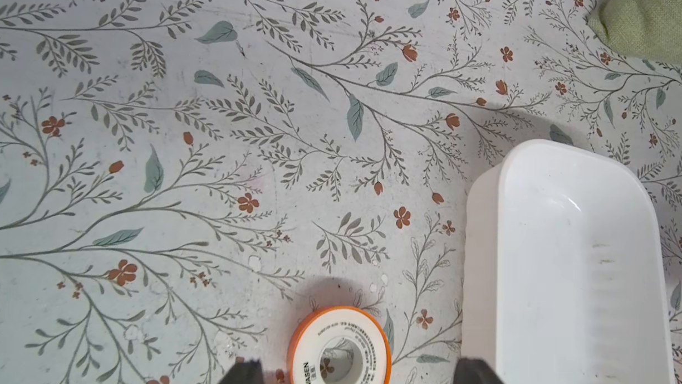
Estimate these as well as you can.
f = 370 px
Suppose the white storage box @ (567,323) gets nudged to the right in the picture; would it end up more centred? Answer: No.
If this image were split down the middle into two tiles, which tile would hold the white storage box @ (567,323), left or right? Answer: Right.
